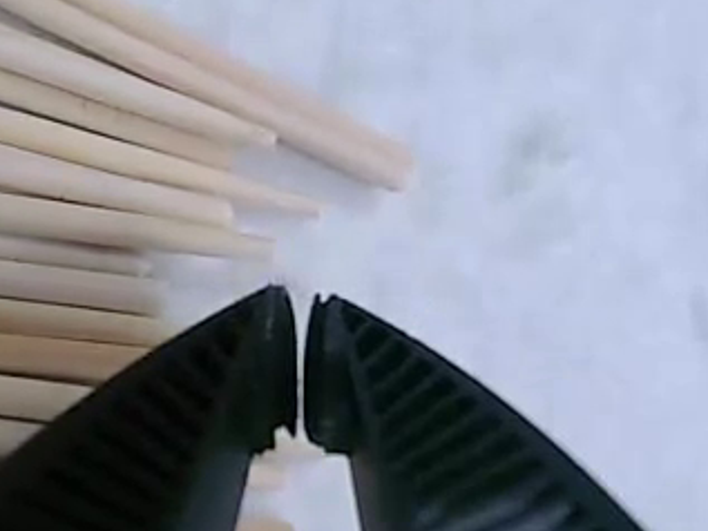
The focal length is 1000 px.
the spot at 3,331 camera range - 7 in.
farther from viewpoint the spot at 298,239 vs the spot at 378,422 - The spot at 298,239.
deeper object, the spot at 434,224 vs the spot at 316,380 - The spot at 434,224.
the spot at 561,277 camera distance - 8 in.
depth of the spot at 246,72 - 7 in.
